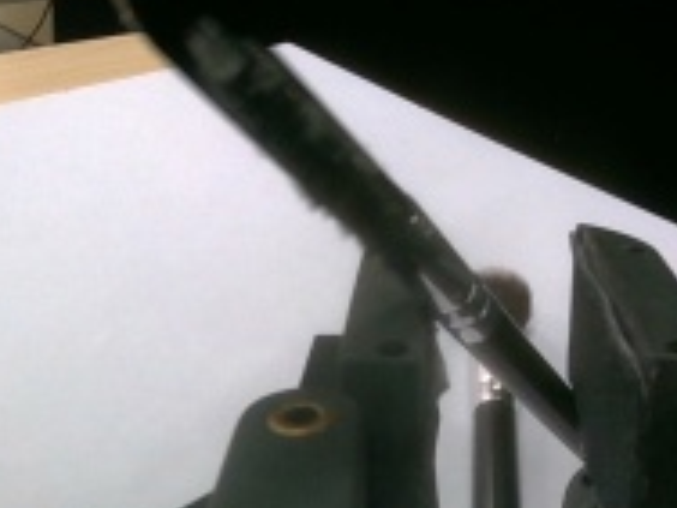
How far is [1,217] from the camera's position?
360 mm

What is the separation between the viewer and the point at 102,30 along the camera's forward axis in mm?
1389

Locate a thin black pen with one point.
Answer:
[376,199]

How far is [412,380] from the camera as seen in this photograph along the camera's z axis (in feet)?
0.25

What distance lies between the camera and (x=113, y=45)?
0.60 metres

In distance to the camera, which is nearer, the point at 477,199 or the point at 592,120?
the point at 477,199

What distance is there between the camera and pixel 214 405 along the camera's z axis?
0.29 meters

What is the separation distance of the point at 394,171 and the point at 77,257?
0.20 metres

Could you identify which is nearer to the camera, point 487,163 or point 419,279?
point 419,279

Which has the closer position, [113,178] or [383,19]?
[113,178]

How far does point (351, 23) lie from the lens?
119.9 centimetres

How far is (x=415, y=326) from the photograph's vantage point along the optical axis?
82 millimetres

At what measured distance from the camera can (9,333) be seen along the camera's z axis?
30.2 centimetres

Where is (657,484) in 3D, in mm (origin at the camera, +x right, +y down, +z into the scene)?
(33, 24, 77)

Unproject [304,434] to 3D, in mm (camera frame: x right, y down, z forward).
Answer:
(-3, 16, 71)

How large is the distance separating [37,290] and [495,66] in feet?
2.76
